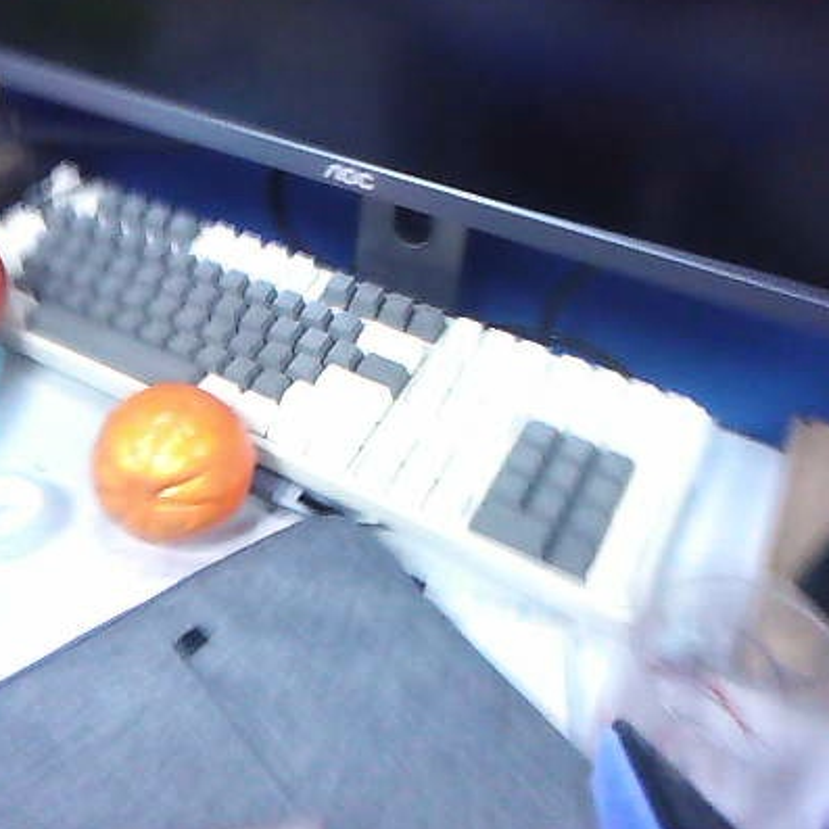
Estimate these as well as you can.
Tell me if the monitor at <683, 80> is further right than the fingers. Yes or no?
Yes

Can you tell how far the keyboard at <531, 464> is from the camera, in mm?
Approx. 470 millimeters

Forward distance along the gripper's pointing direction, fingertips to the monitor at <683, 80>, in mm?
Approx. 279 millimeters

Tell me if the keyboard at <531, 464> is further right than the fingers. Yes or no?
Yes

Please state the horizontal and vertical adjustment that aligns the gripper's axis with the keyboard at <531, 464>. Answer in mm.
Right: 105 millimeters and down: 204 millimeters

